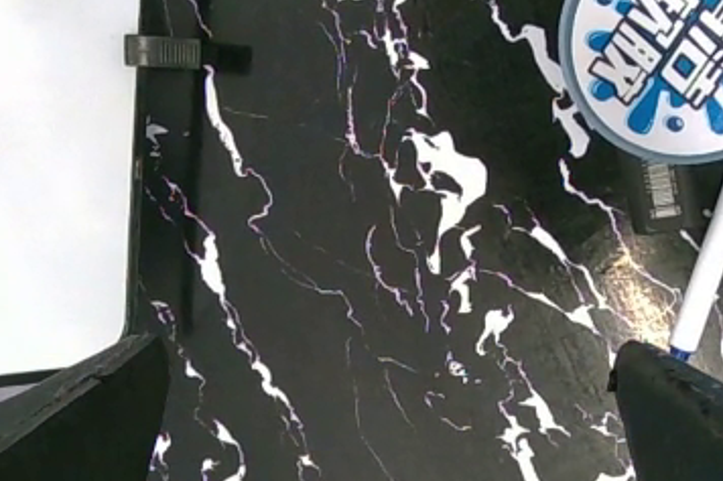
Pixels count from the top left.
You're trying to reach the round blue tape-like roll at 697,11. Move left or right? Hmm, right.
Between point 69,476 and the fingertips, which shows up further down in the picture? In the picture, point 69,476 appears further down.
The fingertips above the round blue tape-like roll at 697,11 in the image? No.
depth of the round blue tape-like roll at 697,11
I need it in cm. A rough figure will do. 19 centimetres, roughly.
